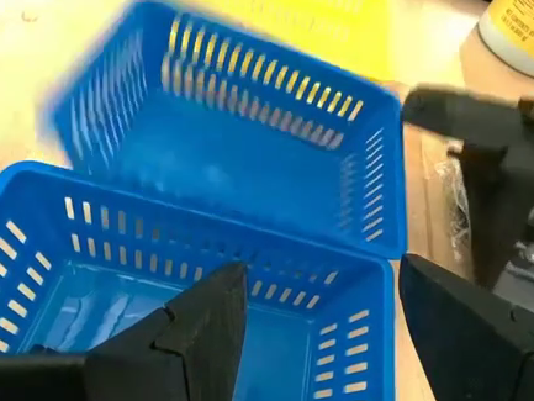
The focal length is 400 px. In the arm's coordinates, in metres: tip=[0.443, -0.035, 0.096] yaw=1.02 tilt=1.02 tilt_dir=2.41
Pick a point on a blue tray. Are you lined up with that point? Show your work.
Blue tray: pixel (275, 357)
Spot straight below the gripper: (251, 358)
Gap right in the image ≈ 0.012 m
Gap up in the image ≈ 0.001 m
Image right, in the arm's axes = (cos(yaw), sin(yaw)) = (cos(1.02), sin(1.02)) = (0.523, 0.852)
Image up, in the arm's axes = (-sin(yaw), cos(yaw)) = (-0.852, 0.523)
Move = gap right × image right + gap up × image up = 0.012 × (0.523, 0.852) + 0.001 × (-0.852, 0.523) = (0.005, 0.011) m
Goal = tip + move = (0.443, -0.035) + (0.005, 0.011) = (0.448, -0.024) m
Length of the move = √(0.005² + 0.011²) = 0.012 m
Lined up (within 0.02 m)? 0.012 < 0.02, so yes
